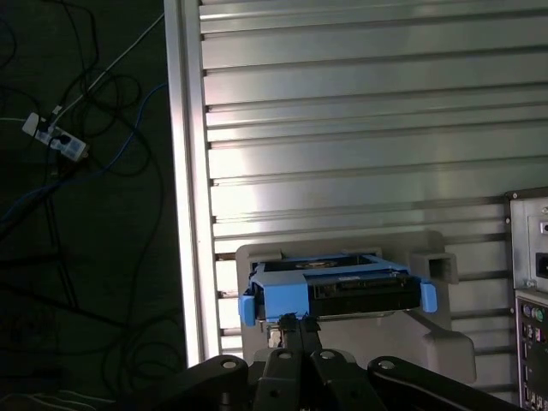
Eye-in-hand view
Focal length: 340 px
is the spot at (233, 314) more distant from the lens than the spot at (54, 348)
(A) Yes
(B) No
B

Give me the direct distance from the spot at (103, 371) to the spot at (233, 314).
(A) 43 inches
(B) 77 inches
A

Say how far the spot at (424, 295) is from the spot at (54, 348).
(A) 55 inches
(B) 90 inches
A

